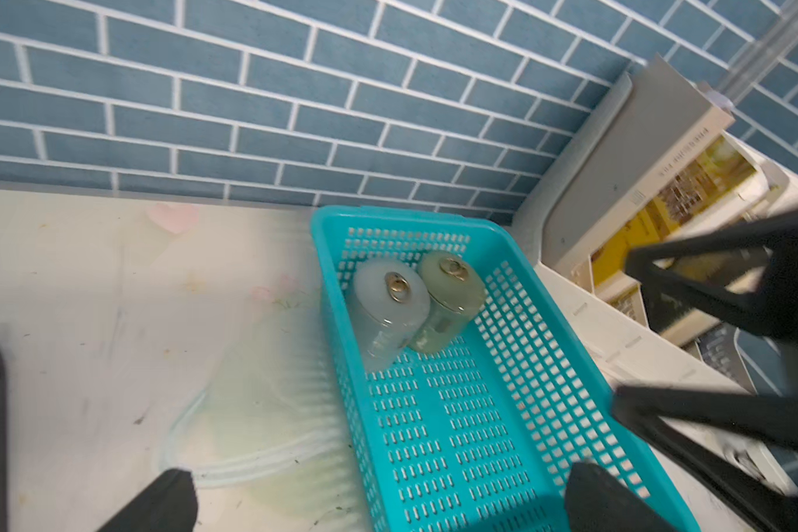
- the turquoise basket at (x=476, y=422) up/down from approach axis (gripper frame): down 0.26 meters
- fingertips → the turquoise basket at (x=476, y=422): 0.36 meters
